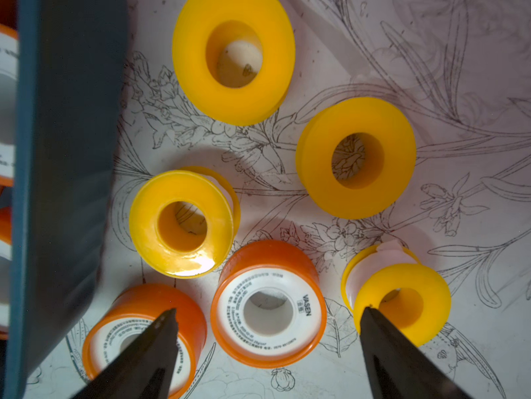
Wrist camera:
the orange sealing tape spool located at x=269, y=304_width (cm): 6.7
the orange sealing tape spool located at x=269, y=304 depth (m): 0.149
